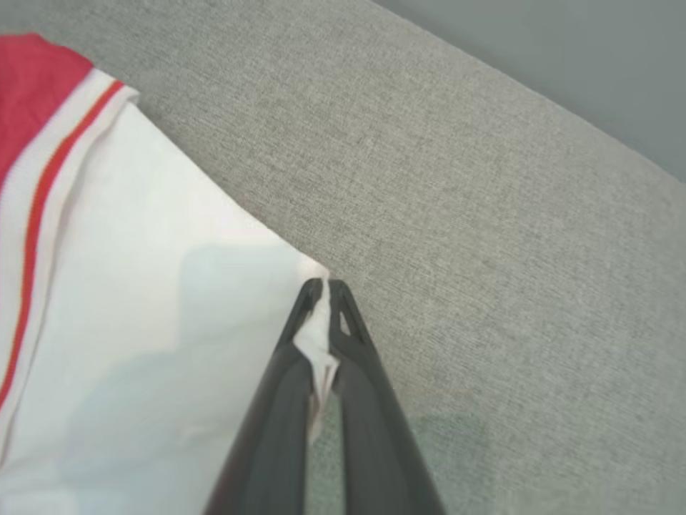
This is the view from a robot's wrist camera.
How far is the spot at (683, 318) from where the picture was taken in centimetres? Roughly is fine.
The spot at (683, 318) sits about 18 centimetres away.
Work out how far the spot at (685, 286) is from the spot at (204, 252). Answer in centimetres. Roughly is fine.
I'd say 23 centimetres.
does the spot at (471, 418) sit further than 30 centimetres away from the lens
No.
